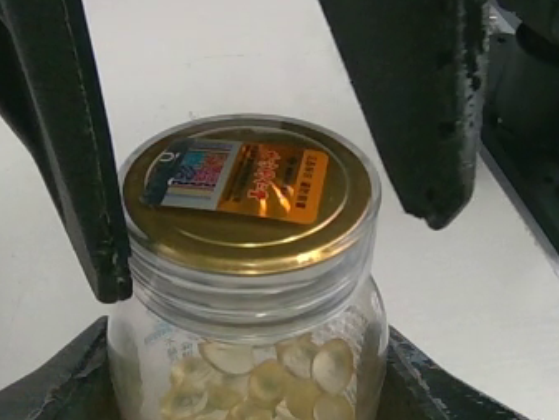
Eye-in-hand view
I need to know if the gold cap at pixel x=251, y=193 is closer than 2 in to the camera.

no

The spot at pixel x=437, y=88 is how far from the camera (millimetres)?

97 mm

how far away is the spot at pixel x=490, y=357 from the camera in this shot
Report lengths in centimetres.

30.9 cm

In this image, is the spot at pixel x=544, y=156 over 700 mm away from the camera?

no

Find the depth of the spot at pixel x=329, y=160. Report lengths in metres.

0.100 m

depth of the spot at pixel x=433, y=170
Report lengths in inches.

4.0 in

